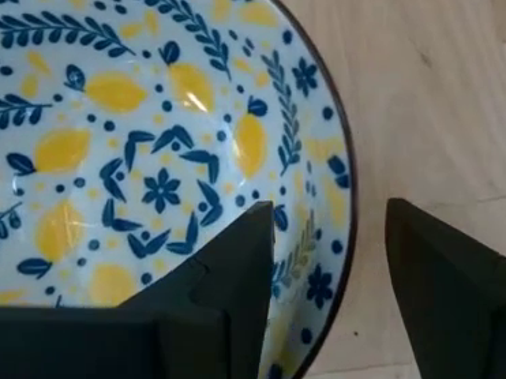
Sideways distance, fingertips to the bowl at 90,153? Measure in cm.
Around 7.0 centimetres to the left.
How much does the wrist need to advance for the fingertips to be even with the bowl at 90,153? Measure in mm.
Close to 30 millimetres.
